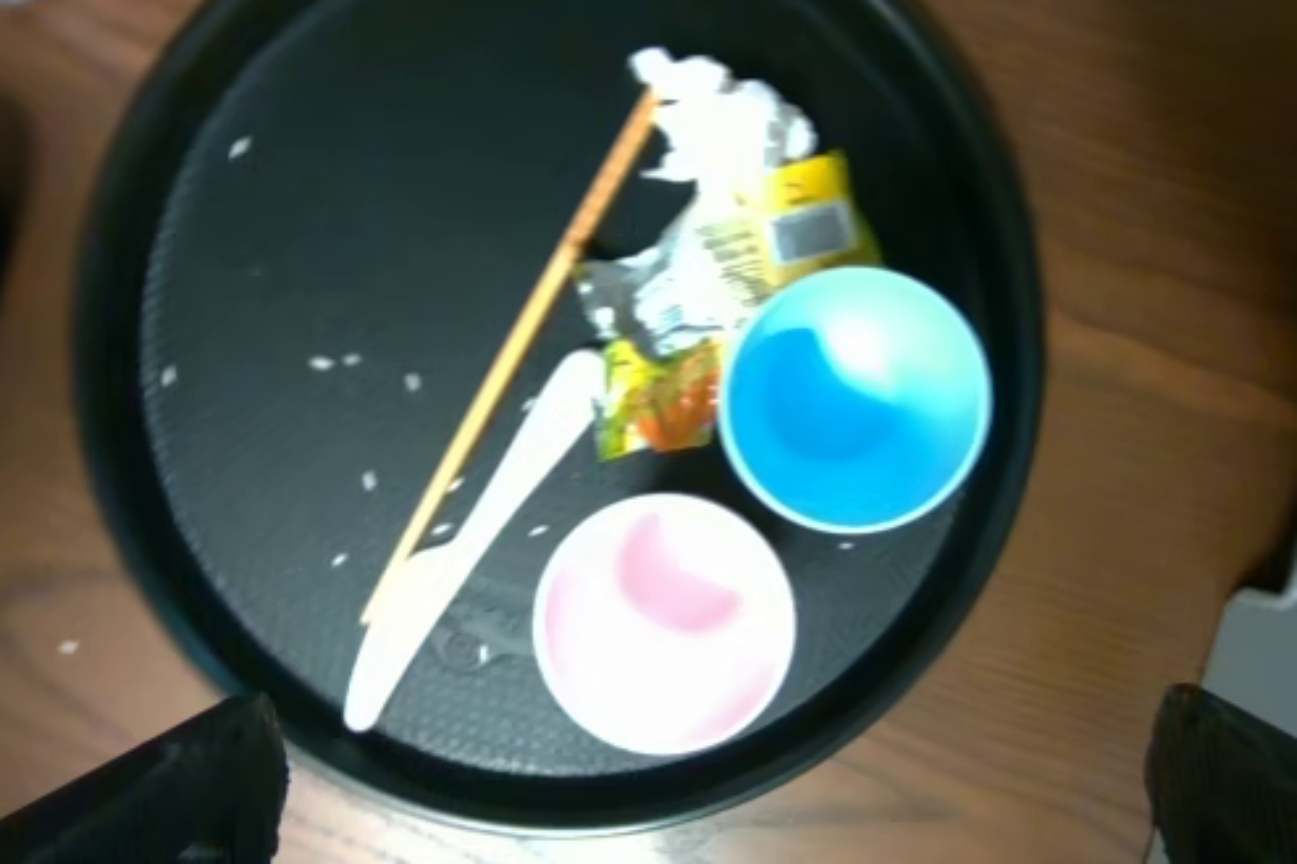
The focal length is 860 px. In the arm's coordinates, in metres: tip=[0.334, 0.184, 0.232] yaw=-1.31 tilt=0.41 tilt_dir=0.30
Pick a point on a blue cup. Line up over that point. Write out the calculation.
Blue cup: pixel (854, 418)
Going straight down, the gripper lands at: (728, 529)
Error right in the image ≈ 0.047 m
Error up in the image ≈ 0.043 m
Image right, in the arm's axes = (cos(yaw), sin(yaw)) = (cos(-1.31), sin(-1.31)) = (0.258, -0.966)
Image up, in the arm's axes = (-sin(yaw), cos(yaw)) = (0.966, 0.258)
Move = error right · image right + error up · image up = 0.047 · (0.258, -0.966) + 0.043 · (0.966, 0.258) = (0.054, -0.034) m
Target = tip + move = (0.334, 0.184) + (0.054, -0.034) = (0.388, 0.150) m
Length of the move = √(0.054² + (-0.034)²) = 0.064 m
Lined up already (within 0.02 m)? 0.064 ≥ 0.02, so no
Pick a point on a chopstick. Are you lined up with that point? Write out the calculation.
Chopstick: pixel (626, 151)
Going straight down, the gripper lands at: (728, 529)
Error right in the image ≈ -0.039 m
Error up in the image ≈ 0.145 m
Image right, in the arm's axes = (cos(yaw), sin(yaw)) = (cos(-1.31), sin(-1.31)) = (0.258, -0.966)
Image up, in the arm's axes = (-sin(yaw), cos(yaw)) = (0.966, 0.258)
Move = error right · image right + error up · image up = -0.039 · (0.258, -0.966) + 0.145 · (0.966, 0.258) = (0.130, 0.075) m
Target = tip + move = (0.334, 0.184) + (0.130, 0.075) = (0.464, 0.259) m
Length of the move = √(0.130² + 0.075²) = 0.150 m
Lined up (within 0.02 m)? 0.150 ≥ 0.02, so no
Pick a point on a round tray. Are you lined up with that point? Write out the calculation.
Round tray: pixel (374, 122)
Going straight down, the gripper lands at: (728, 529)
Error right in the image ≈ -0.138 m
Error up in the image ≈ 0.158 m
Image right, in the arm's axes = (cos(yaw), sin(yaw)) = (cos(-1.31), sin(-1.31)) = (0.258, -0.966)
Image up, in the arm's axes = (-sin(yaw), cos(yaw)) = (0.966, 0.258)
Move = error right · image right + error up · image up = -0.138 · (0.258, -0.966) + 0.158 · (0.966, 0.258) = (0.117, 0.174) m
Target = tip + move = (0.334, 0.184) + (0.117, 0.174) = (0.451, 0.358) m
Length of the move = √(0.117² + 0.174²) = 0.210 m
Lined up (within 0.02 m)? 0.210 ≥ 0.02, so no
